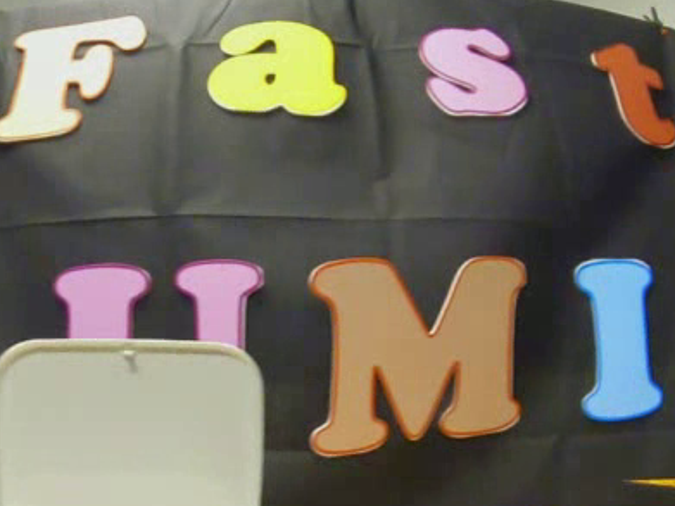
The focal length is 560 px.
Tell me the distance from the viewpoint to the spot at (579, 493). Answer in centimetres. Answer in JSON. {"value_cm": 68.7}
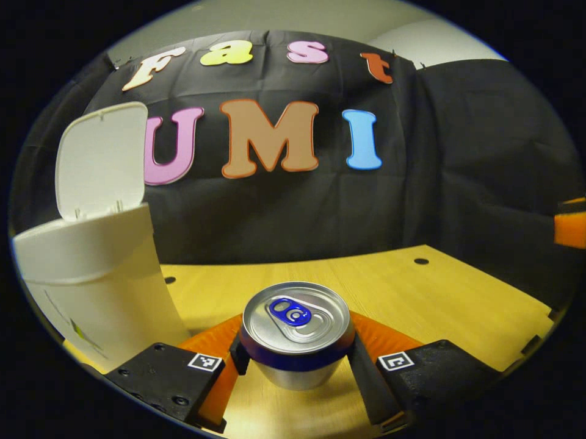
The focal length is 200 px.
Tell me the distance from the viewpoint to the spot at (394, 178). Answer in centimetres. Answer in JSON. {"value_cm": 64.4}
